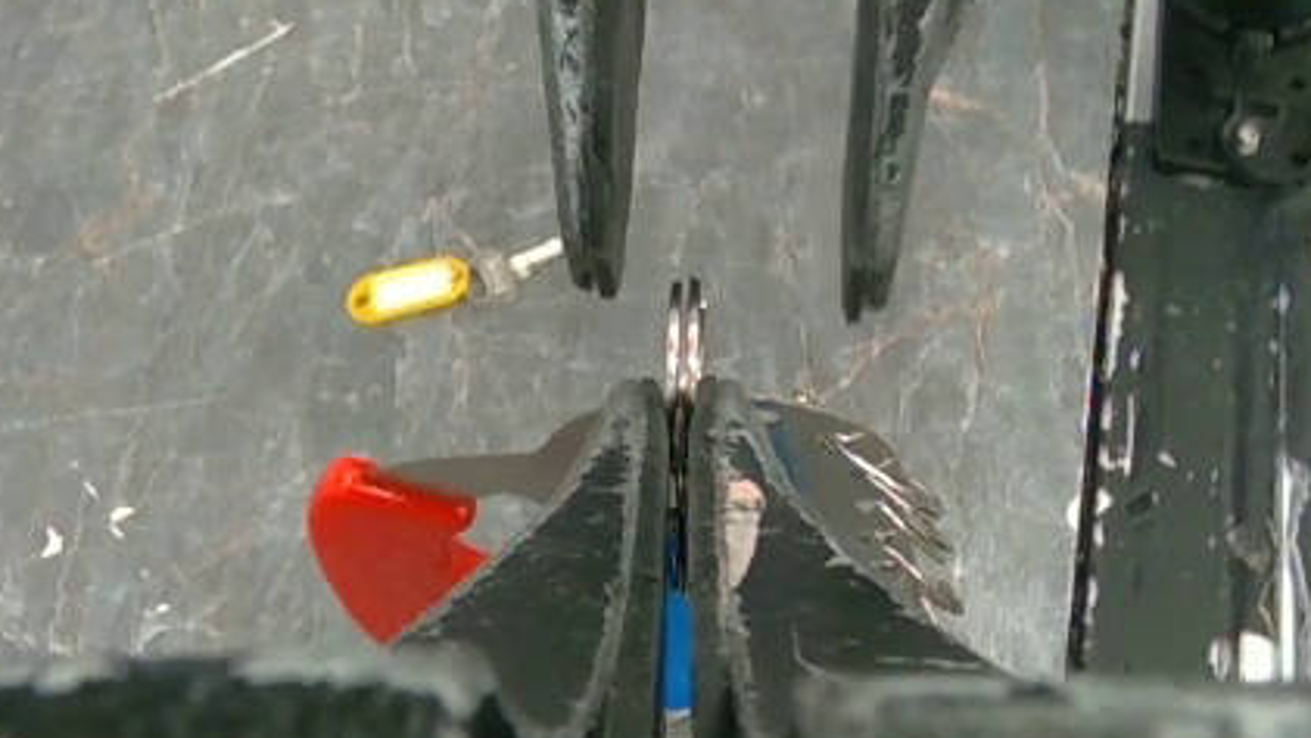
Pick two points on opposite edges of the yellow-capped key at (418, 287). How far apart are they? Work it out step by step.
True size ≈ 5.0 cm
Edge pixels: (347, 306), (470, 275)
Size in the image = √((470 - 347)² + (306 - 275)²) = 127 px
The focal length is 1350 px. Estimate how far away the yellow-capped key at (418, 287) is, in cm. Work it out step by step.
Distance from the camera = focal length · true size / size in the image = 1350 · 5.0 / 127 = 53.1 cm
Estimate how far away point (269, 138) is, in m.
0.58
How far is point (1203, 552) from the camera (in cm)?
44.6
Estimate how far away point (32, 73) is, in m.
0.61
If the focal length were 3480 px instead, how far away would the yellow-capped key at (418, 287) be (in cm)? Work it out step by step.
Distance from the camera = focal length · true size / size in the image = 3480 · 5.0 / 127 = 137.0 cm
